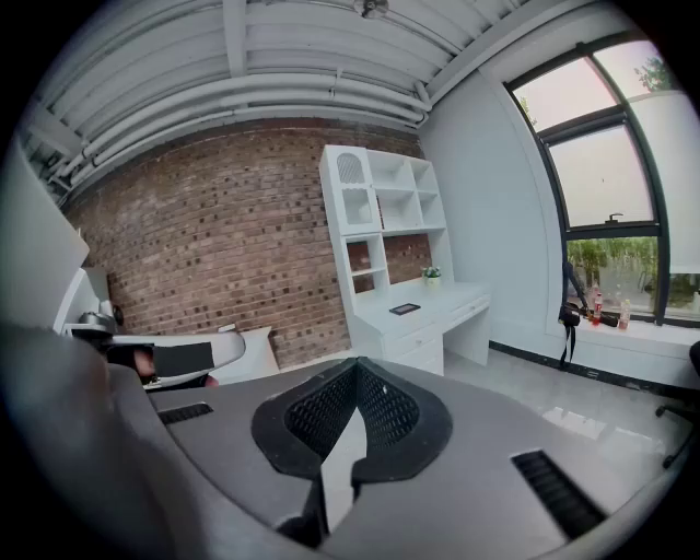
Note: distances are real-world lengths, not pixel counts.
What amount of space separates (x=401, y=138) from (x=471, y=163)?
0.87 m

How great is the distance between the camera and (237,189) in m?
1.01

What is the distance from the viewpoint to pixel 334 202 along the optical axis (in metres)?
0.99

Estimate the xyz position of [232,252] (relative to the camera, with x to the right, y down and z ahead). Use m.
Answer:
(-0.918, -0.204, 1.030)

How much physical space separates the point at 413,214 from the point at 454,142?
0.92 metres

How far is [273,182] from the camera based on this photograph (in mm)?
1102

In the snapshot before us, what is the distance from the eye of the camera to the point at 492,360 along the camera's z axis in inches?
47.03

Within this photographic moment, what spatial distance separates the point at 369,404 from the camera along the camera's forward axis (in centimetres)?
8.1

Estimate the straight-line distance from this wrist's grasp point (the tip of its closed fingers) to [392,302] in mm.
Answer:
1093

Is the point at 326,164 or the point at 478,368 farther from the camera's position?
the point at 478,368

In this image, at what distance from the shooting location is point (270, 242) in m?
1.13

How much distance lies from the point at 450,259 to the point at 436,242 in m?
0.22

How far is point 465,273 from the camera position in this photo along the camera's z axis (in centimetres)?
147.1

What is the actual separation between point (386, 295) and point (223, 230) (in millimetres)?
1311

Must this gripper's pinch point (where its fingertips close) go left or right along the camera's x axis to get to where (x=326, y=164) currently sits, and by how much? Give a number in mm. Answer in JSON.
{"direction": "left", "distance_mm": 209}

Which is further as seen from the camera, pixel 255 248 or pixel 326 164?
pixel 255 248

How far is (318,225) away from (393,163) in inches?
33.08

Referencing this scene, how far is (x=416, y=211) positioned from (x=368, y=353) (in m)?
1.14

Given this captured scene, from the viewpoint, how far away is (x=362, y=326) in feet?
3.14

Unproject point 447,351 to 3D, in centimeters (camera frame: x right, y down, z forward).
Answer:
(93.5, 74.7, 152.1)

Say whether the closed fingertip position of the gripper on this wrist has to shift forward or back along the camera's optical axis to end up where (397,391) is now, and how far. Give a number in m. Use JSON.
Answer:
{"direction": "back", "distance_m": 0.042}

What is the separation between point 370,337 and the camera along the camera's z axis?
0.88m

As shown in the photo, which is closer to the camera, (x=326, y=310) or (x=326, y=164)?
(x=326, y=164)

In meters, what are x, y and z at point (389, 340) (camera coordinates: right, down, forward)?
(0.148, 0.282, 0.735)

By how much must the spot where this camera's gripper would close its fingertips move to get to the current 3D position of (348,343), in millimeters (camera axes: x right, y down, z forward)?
(-77, 504, 1272)

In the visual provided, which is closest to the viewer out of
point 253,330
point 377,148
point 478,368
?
point 253,330

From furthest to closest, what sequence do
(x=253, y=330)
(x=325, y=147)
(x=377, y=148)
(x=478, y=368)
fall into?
(x=377, y=148), (x=478, y=368), (x=253, y=330), (x=325, y=147)
